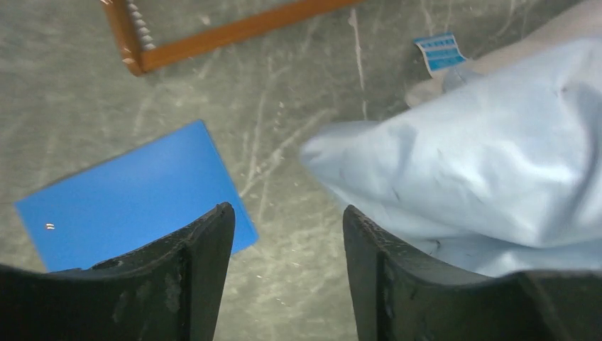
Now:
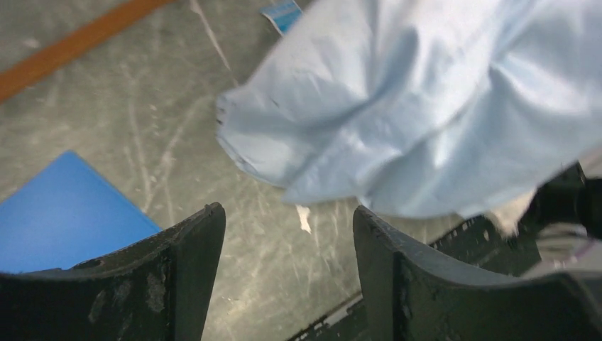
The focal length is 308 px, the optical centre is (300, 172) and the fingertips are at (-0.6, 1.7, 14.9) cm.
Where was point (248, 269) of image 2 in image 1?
[309, 283]
